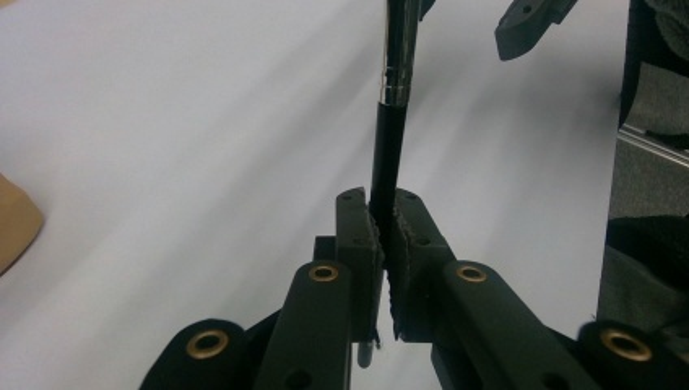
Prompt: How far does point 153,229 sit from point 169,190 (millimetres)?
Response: Close to 27 mm.

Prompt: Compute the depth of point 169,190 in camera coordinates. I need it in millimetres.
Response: Point 169,190 sits about 221 mm away.

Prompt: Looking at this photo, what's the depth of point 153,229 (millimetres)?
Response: Roughly 207 mm.

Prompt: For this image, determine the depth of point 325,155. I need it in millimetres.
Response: I'd say 246 mm.

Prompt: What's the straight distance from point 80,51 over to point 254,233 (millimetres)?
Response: About 219 mm.

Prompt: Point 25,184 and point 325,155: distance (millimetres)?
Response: ~187 mm

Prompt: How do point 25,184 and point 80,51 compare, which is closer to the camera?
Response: Going with point 25,184.

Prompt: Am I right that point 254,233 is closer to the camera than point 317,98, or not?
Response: yes

